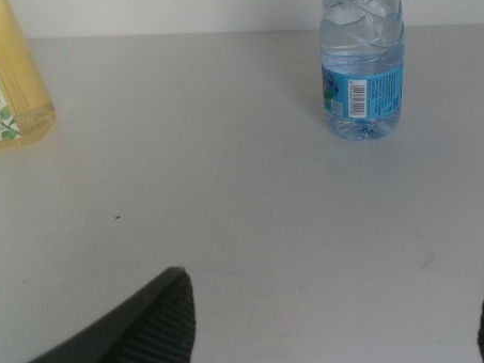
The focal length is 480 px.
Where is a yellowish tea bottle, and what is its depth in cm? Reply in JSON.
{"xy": [12, 110], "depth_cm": 41.0}
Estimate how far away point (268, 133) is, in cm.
42.8
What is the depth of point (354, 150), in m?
0.401
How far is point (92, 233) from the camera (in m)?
0.333
